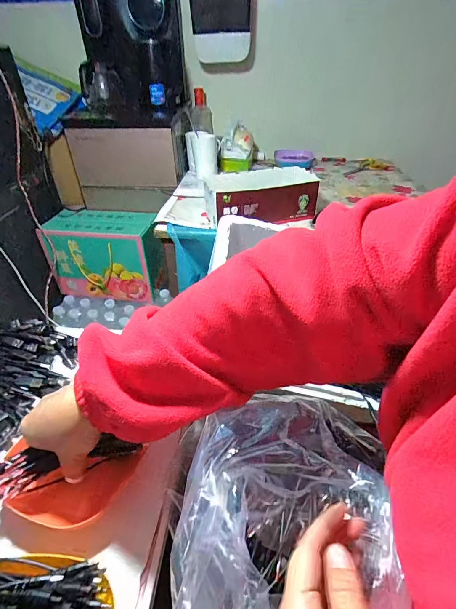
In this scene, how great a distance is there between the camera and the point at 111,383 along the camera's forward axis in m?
0.274

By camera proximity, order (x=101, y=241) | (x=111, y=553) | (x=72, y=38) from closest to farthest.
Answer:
(x=111, y=553)
(x=101, y=241)
(x=72, y=38)

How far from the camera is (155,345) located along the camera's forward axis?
27.7cm

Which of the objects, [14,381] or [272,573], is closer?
[272,573]

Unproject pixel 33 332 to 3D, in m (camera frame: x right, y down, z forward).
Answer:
(-0.294, 0.042, 0.511)

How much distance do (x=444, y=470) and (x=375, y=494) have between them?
11.1 cm

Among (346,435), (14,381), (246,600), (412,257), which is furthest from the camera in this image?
(14,381)

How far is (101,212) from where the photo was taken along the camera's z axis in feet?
3.523

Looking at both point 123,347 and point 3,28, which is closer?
point 123,347

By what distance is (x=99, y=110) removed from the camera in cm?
104.5

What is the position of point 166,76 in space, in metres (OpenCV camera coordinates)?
(-0.183, -0.681, 1.014)

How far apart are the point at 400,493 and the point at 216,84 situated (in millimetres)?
1270

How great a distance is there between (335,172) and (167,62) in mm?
611

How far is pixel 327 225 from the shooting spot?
0.271m

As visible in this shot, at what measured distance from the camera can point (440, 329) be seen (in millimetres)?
208

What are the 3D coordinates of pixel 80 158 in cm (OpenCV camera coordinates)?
(-42.8, -42.3, 98.5)

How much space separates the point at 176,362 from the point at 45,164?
970 millimetres

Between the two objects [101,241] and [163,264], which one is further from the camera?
[163,264]

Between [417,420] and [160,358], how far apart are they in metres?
0.207

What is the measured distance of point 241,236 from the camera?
27.90 inches

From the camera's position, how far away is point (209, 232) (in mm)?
812

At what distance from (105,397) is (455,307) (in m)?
0.247

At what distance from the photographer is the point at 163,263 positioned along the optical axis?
1.081 metres
